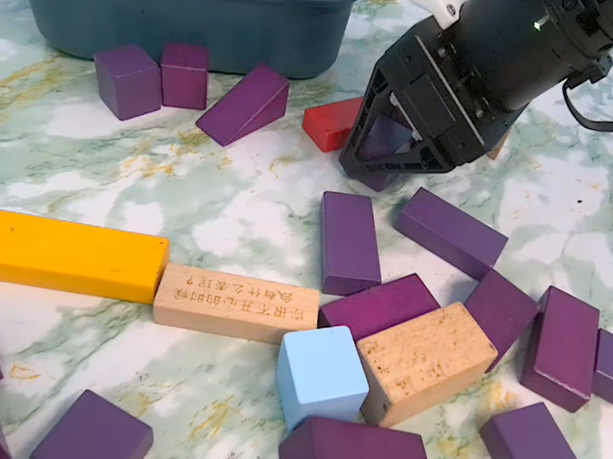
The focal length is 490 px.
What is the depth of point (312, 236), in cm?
28.8
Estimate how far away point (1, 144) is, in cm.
28.8
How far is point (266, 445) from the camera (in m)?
0.206
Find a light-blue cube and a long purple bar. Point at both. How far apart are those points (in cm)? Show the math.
Light-blue cube: at (322, 380), depth ≈ 19.6 cm
Long purple bar: at (557, 374), depth ≈ 23.8 cm
Offset across the image ≈ 11.5 cm
Depth offset = 23.8 − 19.6 = 4.2 cm
Distance = √(offset across the image² + depth offset²) = √(11.5² + 4.2²) = 12.2 cm
